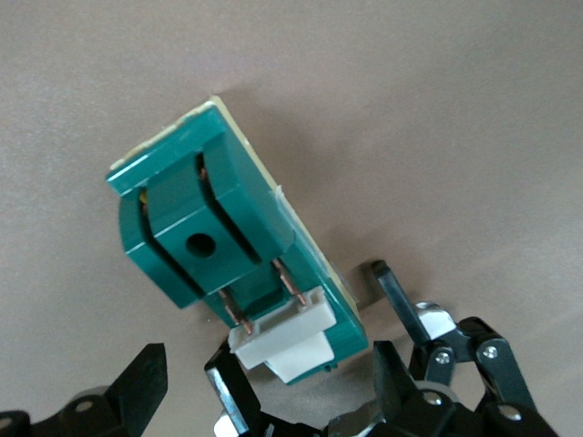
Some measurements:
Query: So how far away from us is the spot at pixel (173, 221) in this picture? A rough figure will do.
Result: The camera is 10 cm from the spot at pixel (173, 221).
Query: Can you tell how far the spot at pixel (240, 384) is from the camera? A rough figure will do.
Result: 17 cm from the camera.
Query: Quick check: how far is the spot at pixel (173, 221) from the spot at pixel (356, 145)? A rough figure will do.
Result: ~8 cm
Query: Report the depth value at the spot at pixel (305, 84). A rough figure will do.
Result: It's roughly 13 cm from the lens.
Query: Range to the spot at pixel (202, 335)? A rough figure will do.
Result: Estimated at 18 cm.
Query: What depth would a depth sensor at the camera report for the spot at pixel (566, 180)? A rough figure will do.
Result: 16 cm from the camera.
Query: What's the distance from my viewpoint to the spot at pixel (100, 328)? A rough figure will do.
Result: Depth: 17 cm.
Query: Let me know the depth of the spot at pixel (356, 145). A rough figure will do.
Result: Its depth is about 14 cm.
